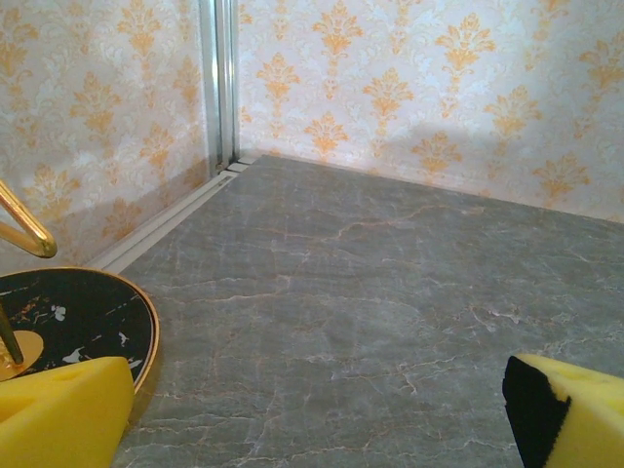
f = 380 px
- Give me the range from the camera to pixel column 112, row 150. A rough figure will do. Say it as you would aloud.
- Thirty-eight centimetres
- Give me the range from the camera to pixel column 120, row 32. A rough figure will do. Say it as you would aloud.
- Thirty-six centimetres
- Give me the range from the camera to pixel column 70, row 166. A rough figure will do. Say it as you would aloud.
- Thirty-four centimetres
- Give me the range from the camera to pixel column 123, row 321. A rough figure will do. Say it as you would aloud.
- Twenty-three centimetres
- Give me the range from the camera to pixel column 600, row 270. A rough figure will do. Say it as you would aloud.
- Thirty-five centimetres
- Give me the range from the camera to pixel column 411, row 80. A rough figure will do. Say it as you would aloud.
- Forty-four centimetres
